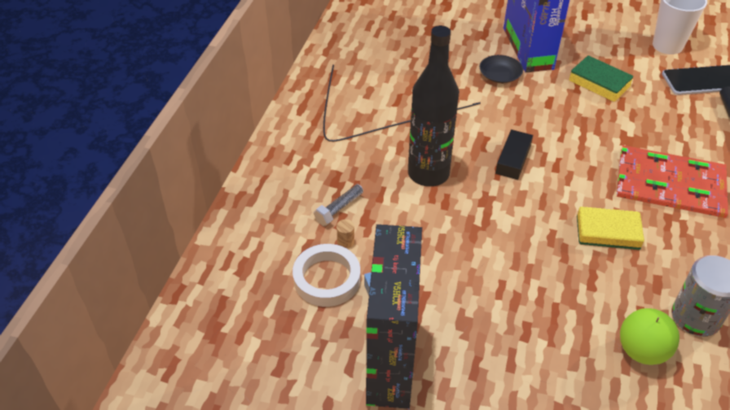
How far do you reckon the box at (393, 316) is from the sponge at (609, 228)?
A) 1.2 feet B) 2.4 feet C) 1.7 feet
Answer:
C)
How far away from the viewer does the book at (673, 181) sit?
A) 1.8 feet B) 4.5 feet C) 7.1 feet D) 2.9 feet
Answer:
B)
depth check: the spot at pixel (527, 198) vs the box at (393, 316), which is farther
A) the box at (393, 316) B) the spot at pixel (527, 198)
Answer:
B)
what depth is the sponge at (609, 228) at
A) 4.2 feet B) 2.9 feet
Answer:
A)
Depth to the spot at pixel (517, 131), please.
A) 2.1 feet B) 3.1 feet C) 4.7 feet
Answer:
C)
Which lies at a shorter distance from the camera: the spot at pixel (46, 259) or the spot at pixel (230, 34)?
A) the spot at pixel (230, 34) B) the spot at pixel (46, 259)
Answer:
A)
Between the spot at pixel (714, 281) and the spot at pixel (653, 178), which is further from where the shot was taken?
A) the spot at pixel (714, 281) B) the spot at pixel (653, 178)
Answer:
B)
